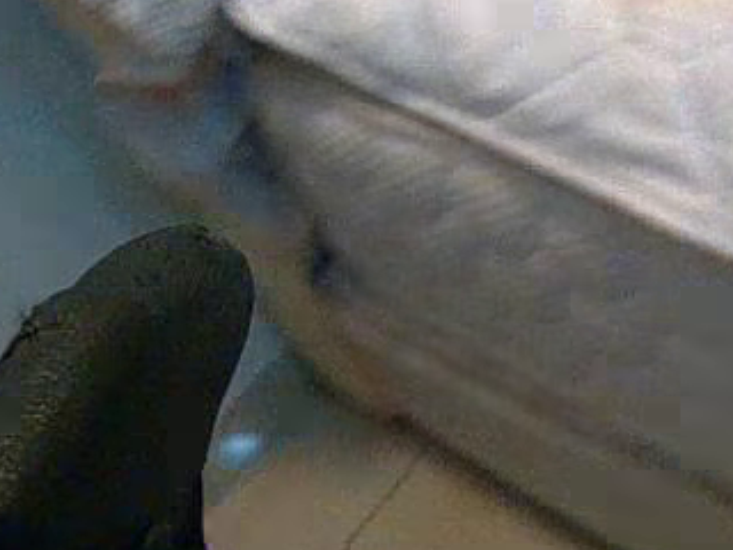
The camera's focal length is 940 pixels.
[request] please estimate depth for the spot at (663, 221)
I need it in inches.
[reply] Around 17.0in.
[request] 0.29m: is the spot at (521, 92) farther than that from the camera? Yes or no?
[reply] Yes.
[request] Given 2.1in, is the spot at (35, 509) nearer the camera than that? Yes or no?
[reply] No.
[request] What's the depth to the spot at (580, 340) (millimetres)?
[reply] Around 608mm.
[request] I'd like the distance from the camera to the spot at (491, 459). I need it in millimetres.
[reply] Around 951mm.
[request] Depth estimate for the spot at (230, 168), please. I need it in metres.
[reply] Around 0.768m.
